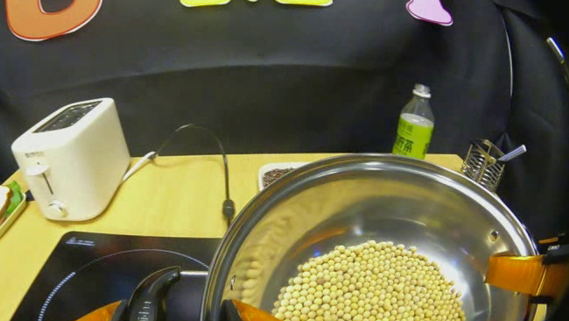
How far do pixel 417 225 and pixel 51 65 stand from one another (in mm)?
731

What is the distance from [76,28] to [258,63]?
0.410 m

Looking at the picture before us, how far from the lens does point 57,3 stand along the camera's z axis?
37.2 cm

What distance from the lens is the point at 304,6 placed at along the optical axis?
0.526 m

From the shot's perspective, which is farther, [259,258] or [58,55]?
[58,55]

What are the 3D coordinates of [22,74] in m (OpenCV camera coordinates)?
(-0.578, -0.259, 0.412)

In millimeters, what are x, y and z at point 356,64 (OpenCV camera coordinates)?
(182, -245, 604)

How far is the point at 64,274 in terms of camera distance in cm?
19.5

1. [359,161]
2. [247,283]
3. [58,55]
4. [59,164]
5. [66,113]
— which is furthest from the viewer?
[58,55]

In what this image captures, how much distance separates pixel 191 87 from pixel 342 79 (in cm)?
33.9

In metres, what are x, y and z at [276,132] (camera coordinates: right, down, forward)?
(-0.017, -0.072, 0.648)

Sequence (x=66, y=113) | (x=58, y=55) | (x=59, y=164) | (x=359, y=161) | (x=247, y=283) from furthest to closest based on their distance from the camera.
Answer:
1. (x=58, y=55)
2. (x=66, y=113)
3. (x=59, y=164)
4. (x=359, y=161)
5. (x=247, y=283)

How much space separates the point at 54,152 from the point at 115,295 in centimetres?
22.5

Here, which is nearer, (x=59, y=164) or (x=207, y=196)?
(x=59, y=164)

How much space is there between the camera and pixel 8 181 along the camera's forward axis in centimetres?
38.6

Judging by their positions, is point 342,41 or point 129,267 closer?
point 129,267

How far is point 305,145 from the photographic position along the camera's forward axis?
2.227 ft

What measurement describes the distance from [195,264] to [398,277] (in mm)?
194

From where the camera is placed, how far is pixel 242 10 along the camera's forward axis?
1.665ft

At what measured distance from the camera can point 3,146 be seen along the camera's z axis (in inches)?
18.28

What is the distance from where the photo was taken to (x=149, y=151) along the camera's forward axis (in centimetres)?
59.9

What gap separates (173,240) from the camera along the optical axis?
277 mm

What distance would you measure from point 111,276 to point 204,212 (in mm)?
186
